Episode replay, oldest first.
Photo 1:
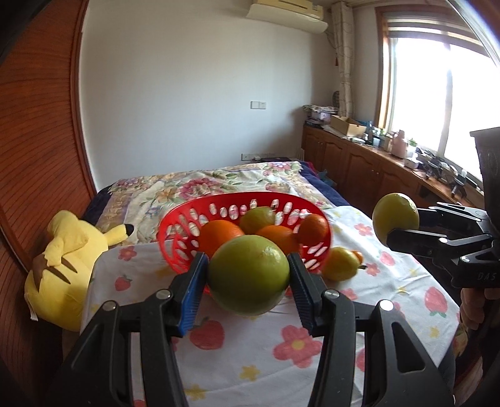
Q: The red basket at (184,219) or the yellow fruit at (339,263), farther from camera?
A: red basket
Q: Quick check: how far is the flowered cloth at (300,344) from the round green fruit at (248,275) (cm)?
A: 20
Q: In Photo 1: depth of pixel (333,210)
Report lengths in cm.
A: 49
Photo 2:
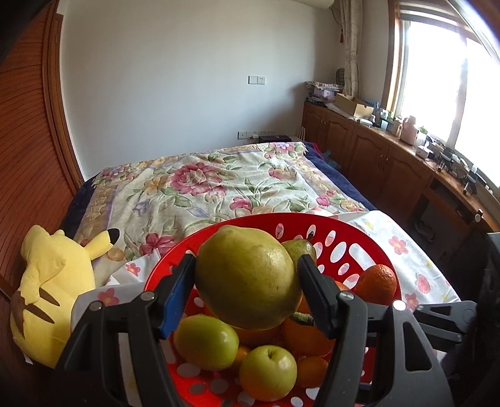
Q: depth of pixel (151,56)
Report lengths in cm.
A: 110
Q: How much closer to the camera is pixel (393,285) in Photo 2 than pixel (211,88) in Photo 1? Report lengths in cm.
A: 149
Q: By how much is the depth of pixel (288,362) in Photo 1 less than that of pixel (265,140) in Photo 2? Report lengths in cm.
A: 177
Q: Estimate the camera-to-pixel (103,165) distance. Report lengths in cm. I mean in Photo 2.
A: 156
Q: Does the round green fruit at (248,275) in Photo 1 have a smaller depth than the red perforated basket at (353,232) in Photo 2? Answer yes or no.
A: yes
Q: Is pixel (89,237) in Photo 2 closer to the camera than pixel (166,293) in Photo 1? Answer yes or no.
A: no
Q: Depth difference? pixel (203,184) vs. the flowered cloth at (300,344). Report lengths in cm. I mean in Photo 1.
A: 93
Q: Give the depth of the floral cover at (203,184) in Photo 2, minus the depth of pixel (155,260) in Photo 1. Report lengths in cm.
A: 58
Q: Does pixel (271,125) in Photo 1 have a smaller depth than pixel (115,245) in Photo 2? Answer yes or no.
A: no
